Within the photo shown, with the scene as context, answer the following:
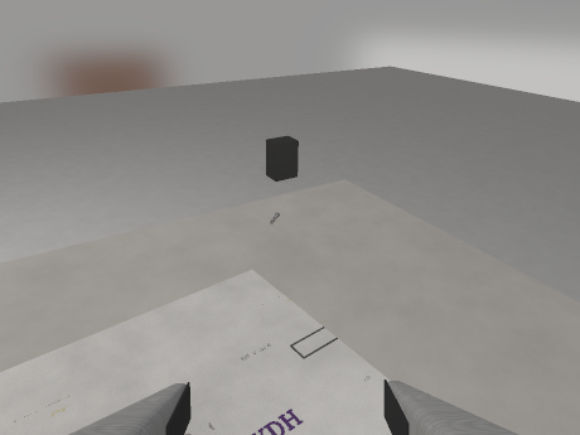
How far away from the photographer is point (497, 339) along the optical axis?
0.873ft

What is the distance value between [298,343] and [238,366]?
39 mm

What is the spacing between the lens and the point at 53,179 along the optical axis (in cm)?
225.3

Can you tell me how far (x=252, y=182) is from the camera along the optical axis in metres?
2.262

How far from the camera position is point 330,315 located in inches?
11.16

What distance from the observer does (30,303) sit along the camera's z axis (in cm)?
29.0

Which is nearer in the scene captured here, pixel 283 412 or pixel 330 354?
pixel 283 412

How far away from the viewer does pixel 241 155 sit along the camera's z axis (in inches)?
103.51

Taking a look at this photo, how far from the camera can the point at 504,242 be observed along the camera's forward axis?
5.713ft

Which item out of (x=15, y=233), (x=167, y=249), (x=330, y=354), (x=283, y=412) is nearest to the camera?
(x=283, y=412)

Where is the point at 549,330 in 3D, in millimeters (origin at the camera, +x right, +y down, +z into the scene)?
(165, 72, 274)

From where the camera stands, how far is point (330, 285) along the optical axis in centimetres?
31.3

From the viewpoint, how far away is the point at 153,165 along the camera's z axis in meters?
2.455

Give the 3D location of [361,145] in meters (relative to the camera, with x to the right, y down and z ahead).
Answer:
(0.466, -0.471, 2.838)

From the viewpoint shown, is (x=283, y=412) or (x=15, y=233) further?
(x=15, y=233)

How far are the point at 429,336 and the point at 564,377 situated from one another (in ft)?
0.241

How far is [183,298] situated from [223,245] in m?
0.074

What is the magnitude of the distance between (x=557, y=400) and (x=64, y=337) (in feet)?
0.926

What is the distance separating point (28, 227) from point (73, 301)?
1775 millimetres

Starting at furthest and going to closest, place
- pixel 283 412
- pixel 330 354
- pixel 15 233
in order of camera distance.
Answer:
pixel 15 233 → pixel 330 354 → pixel 283 412

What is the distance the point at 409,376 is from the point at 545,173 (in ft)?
8.561

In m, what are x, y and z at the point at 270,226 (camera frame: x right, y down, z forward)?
(-0.018, 0.008, 0.392)
